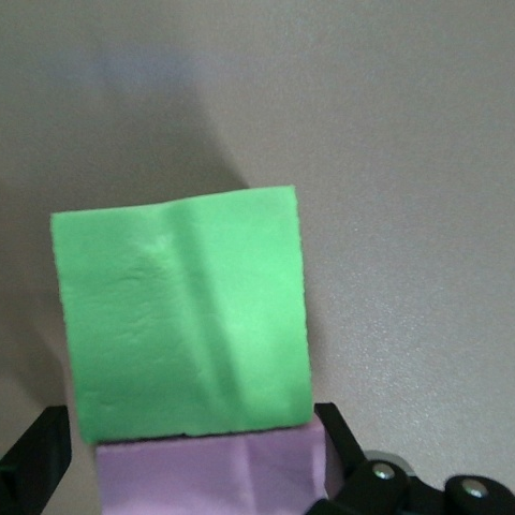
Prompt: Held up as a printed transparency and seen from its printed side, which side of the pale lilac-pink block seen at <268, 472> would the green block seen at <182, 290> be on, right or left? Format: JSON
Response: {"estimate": "left"}

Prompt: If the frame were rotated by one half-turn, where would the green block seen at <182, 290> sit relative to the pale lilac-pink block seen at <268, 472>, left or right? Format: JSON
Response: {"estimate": "right"}

